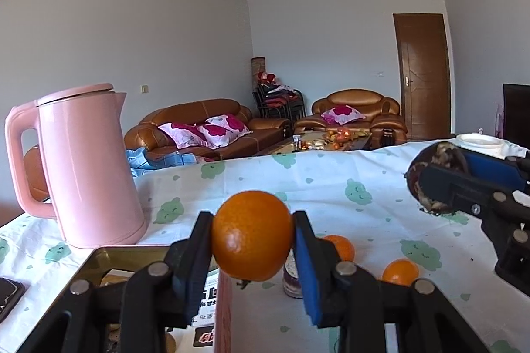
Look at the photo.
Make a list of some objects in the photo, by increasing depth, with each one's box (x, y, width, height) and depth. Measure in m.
1. pink electric kettle: [5, 84, 141, 164], 0.307 m
2. pink floral pillow: [158, 123, 49, 26], 2.470 m
3. pink floral pillow: [197, 123, 42, 26], 2.760 m
4. pink floral pillow: [205, 114, 46, 23], 3.194 m
5. brown leather sofa: [294, 88, 113, 61], 3.198 m
6. brown leather sofa: [124, 99, 166, 61], 3.367 m
7. pink floral pillow: [320, 105, 46, 20], 3.416 m

